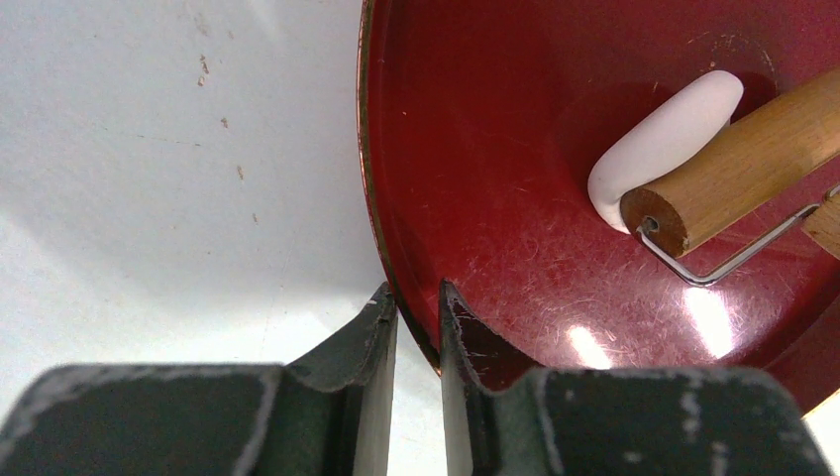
Operator: Estimate the offset from the camera to the wooden roller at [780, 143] in m, expressed along x right, y up, z backward.
Robot: (0.121, 0.032, -0.143)
